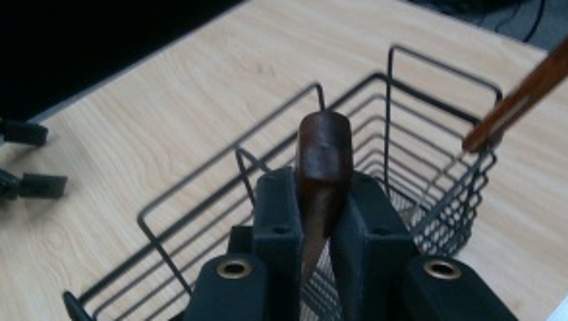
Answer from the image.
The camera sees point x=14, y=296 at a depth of thirty-four centimetres.
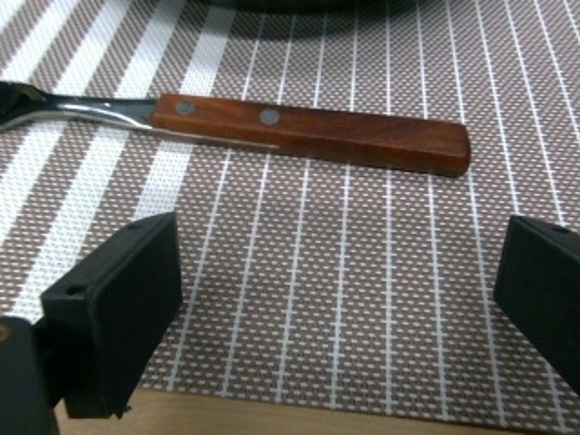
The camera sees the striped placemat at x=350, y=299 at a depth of ten centimetres.
